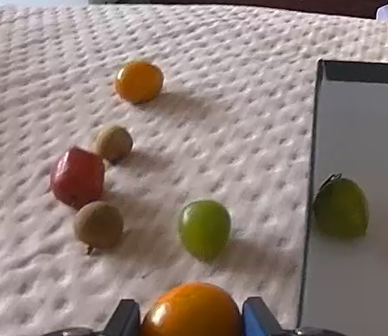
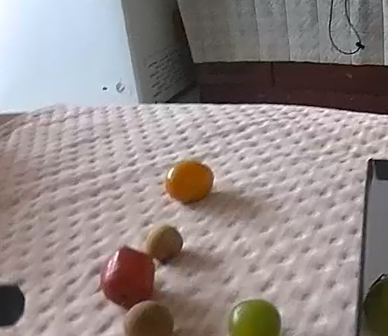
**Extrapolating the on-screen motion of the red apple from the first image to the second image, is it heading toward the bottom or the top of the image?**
the bottom

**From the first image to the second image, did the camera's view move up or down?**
up

